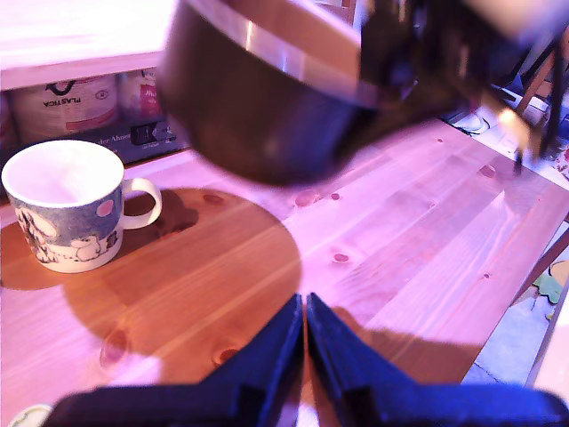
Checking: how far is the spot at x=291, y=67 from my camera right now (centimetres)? Approximately 18.0 centimetres.
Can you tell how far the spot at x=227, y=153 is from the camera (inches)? Looks like 8.0 inches.
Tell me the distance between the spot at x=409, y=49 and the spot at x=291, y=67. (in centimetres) Just about 8.4 centimetres.
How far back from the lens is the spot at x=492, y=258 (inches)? Close to 19.1 inches.
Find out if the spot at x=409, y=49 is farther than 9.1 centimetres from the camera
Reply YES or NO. YES
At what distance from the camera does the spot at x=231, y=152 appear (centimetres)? That's 20.2 centimetres.
